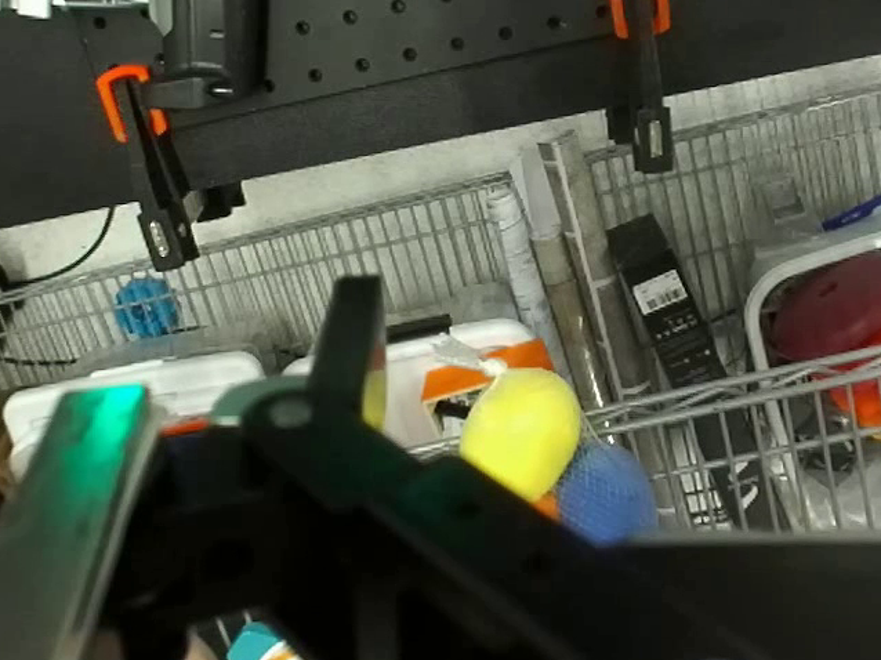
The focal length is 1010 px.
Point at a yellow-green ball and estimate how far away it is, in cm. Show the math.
Pixel: (524, 421)
Edges: (479, 396), (571, 458)
Size in pixels = √((571 - 479)² + (458 - 396)²) = 111 px
Actual size ≈ 6.4 cm
Distance from the camera = focal length · actual size / size in pixels = 1010 · 6.4 / 111 = 58.2 cm
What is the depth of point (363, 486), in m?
0.09
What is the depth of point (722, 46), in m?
0.53
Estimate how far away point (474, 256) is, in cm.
130.0
